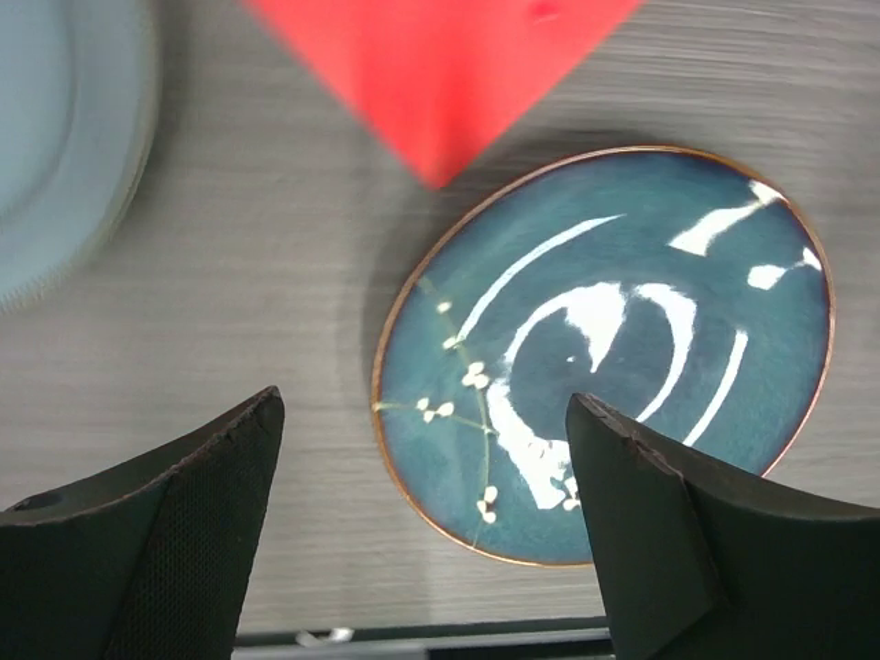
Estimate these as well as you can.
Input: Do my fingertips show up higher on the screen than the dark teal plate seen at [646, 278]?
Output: no
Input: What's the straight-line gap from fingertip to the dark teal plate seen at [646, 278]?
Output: about 15.0 cm
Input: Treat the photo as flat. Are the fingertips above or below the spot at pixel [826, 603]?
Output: above
